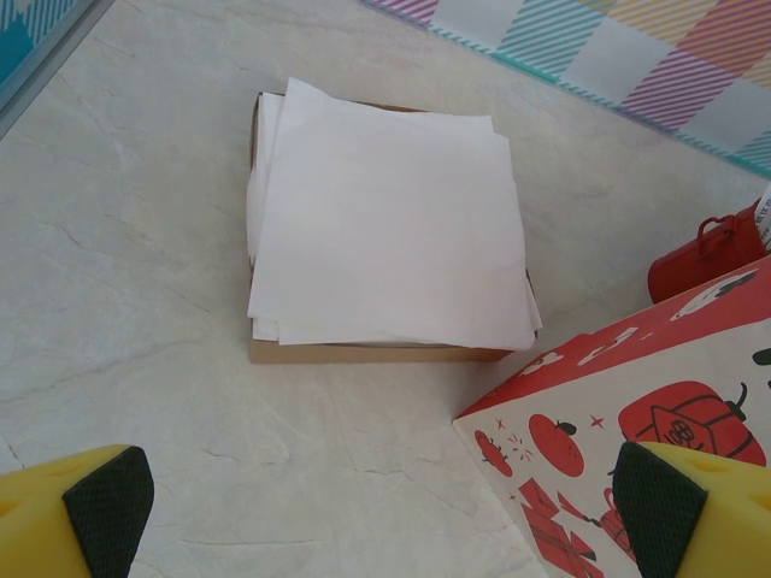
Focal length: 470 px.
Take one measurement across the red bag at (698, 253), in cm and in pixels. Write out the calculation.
Physical span ≈ 10.8 cm
Opposite edges: (648, 275), (756, 229)
Span in pixels = √((756 - 648)² + (275 - 229)²) = 117 px
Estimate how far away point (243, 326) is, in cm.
35.4
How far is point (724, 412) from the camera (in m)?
0.169
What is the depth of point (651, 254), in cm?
49.6
